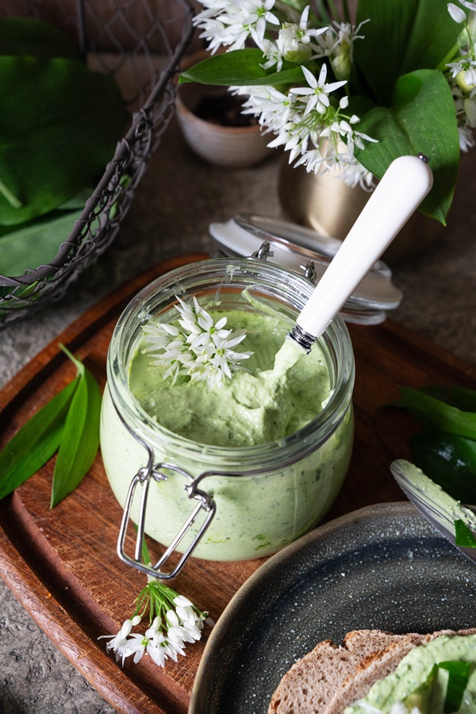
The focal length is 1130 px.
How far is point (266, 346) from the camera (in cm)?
50.5
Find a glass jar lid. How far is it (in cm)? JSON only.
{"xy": [306, 259], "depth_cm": 53.9}
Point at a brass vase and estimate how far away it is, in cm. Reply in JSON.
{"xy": [343, 210], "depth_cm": 60.7}
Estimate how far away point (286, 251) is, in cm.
54.2
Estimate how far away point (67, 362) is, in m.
0.58
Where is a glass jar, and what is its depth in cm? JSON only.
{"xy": [222, 474], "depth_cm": 44.3}
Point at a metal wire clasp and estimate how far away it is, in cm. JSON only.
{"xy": [192, 495], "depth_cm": 43.9}
